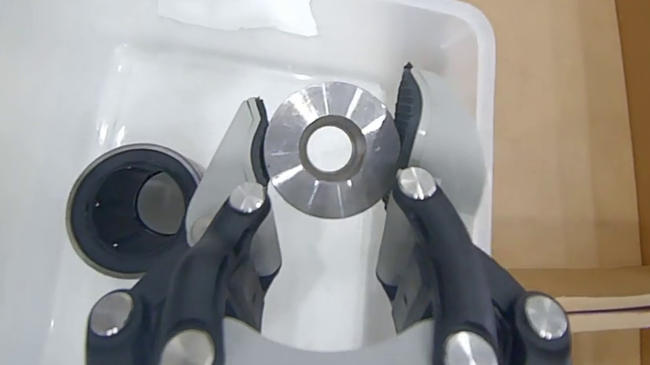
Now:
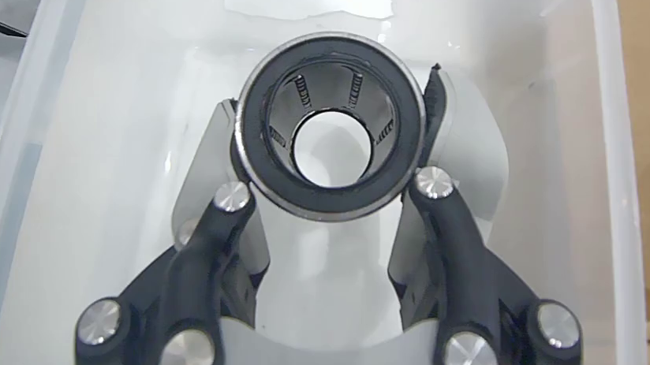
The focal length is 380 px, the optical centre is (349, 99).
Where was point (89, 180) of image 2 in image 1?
[17, 179]
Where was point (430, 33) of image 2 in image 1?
[350, 50]
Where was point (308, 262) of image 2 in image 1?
hidden
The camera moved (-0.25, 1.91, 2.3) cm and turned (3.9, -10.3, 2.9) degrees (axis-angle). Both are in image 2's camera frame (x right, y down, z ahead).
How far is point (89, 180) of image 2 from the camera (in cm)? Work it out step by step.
Same point in image 1: (17, 179)
Lens distortion: too large to triangulate
Depth ≈ 16.4 cm
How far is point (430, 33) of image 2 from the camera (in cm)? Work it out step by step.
Same point in image 1: (350, 50)
Lens distortion: small
With the camera's turn undone = (350, 50) rotated by (-3.9, 10.3, -2.9) degrees = (417, 74)
Parallax in y = 74 - 33 = 41 px
Pixels from centre = 74 - 99 = -25 px
Depth = (focal length · move down - pixels from centre · move ahead) / parallax = (380 · 1.91 - (-25) · 2.3) / 41 = (725.8 - (-57.5)) / 41 = 783.3 / 41 = 19.1 cm
